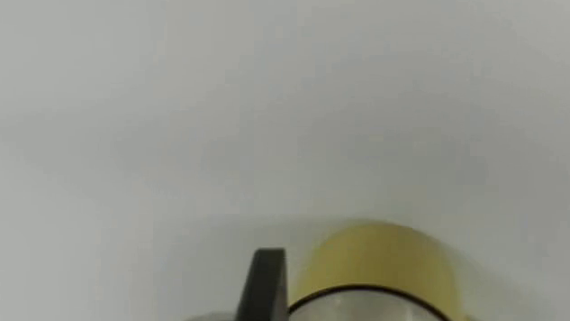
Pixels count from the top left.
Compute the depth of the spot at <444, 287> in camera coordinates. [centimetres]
29.6 cm
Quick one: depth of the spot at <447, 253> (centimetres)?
33.8 cm
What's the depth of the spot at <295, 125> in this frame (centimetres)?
33.2 cm
